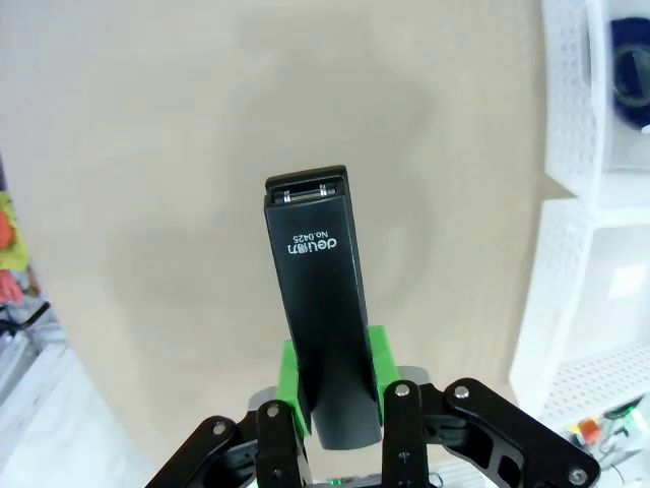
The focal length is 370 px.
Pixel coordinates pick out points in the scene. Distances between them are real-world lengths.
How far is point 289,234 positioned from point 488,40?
0.664 feet

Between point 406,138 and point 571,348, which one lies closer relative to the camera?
point 406,138

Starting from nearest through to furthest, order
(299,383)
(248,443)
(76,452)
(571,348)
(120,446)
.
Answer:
(248,443), (299,383), (571,348), (76,452), (120,446)

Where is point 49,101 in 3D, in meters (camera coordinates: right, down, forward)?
(-0.211, -0.113, 0.207)

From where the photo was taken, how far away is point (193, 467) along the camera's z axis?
3.37 inches

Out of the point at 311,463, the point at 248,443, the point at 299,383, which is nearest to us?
the point at 248,443

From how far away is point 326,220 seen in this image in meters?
0.117

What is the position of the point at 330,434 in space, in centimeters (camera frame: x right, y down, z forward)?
(0.2, 7.7, 14.1)

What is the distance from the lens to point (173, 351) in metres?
0.306

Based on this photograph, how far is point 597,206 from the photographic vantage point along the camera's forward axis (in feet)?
0.605

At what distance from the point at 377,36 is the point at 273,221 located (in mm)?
160

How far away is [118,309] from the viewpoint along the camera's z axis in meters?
0.286

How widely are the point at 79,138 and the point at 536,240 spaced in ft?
1.209

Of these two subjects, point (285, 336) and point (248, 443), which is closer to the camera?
point (248, 443)

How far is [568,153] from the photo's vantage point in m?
0.204

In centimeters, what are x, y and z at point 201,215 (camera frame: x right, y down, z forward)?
(-8.9, -2.5, 25.3)

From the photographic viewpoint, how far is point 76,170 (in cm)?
23.3

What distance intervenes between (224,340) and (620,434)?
0.891 metres

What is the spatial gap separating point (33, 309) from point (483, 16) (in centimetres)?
178.3

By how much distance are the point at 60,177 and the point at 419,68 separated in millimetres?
278

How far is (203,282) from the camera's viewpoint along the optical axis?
277 millimetres

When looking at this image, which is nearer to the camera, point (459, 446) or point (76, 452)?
point (459, 446)

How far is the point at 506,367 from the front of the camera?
0.329 m
